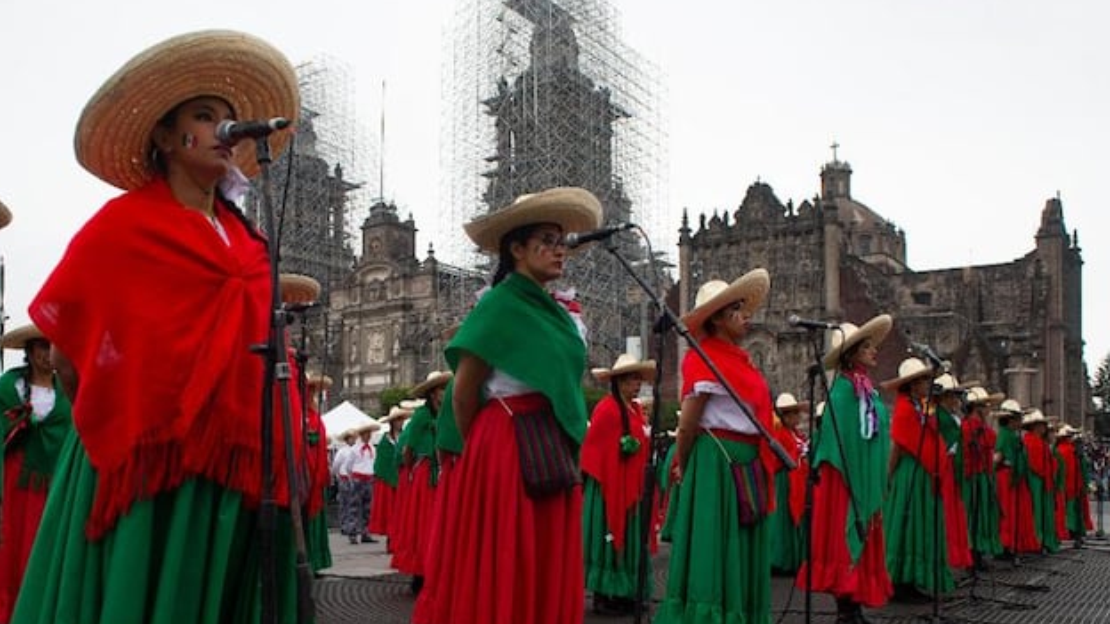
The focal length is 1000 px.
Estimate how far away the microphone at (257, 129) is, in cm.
229.4
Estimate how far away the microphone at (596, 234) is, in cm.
349.6
